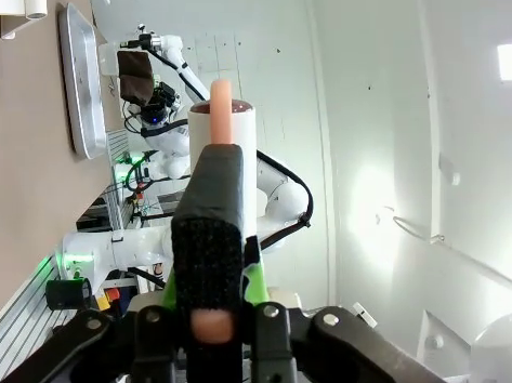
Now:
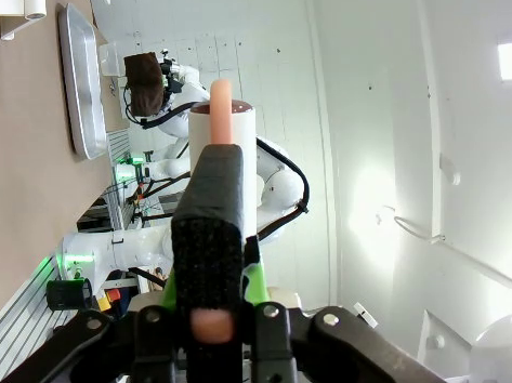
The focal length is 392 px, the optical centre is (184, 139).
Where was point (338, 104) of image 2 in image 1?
[337, 104]
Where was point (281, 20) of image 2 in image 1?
[281, 20]
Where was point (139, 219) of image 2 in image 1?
[138, 218]
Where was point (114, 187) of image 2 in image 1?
[113, 187]
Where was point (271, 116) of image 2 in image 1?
[269, 116]
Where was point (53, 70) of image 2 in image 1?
[53, 70]
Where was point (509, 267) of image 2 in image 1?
[508, 268]
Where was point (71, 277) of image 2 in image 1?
[71, 277]
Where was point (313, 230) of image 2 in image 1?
[312, 231]
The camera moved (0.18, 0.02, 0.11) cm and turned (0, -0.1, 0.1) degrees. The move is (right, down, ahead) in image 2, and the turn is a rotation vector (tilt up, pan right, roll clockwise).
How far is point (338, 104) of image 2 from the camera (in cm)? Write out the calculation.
Same point in image 1: (337, 104)
Lens distortion: too large to triangulate
Depth by eye ≈ 359.2 cm
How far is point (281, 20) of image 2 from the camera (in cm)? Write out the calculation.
Same point in image 1: (281, 20)
Lens distortion: too large to triangulate
Depth by eye ≈ 387.9 cm
